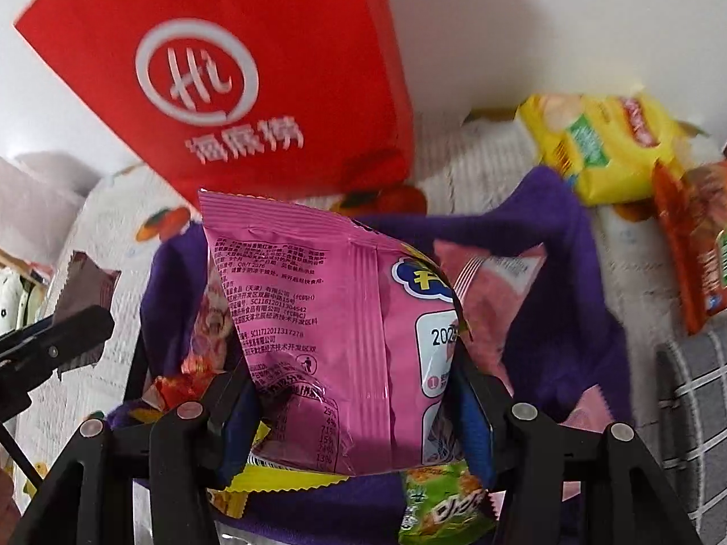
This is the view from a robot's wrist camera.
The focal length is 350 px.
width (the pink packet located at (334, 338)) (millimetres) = 63
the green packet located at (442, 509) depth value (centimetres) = 12.6
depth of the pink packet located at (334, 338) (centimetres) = 9.6
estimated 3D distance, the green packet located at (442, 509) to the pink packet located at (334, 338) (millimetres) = 108
